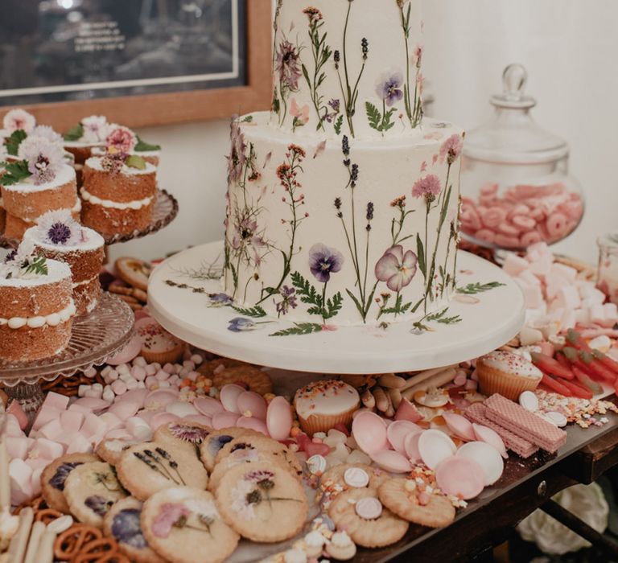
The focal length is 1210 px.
1. The glass jar with lid at (517,177): how long? (in mm) Return JSON.
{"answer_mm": 213}
2. What's the overall length of the white round cake stand at (338,344)? (in mm) Return JSON.
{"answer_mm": 311}
3. Compare the real-world size of the pink wafer biscuit at (524,423) and the naked cake with flower at (118,186). Which is larger? Return JSON.
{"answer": "naked cake with flower"}
4. Width of the round sugar cookie at (187,527) please. (in mm) Return JSON.
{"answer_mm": 74}
